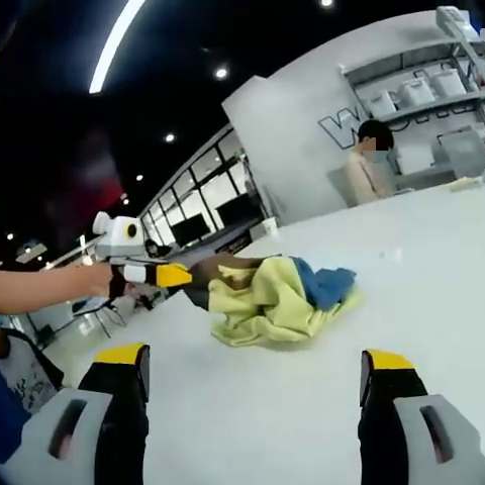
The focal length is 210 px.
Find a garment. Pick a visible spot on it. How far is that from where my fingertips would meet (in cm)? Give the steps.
Where the fingertips would meet: at (264, 340), depth ≈ 12.8 cm
Garment: at (270, 310), depth ≈ 28.5 cm
Ahead = object depth - fingertip depth = 28.5 - 12.8 = 15.7 cm
Right of the fingertips ≈ 2.1 cm
Down from the fingertips ≈ 2.3 cm
Total distance = √(ahead² + right² + down²) = √(15.7² + 2.1² + 2.3²) = 16.0 cm
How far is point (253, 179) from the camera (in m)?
2.658
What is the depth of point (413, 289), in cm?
23.6
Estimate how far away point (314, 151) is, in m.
2.348
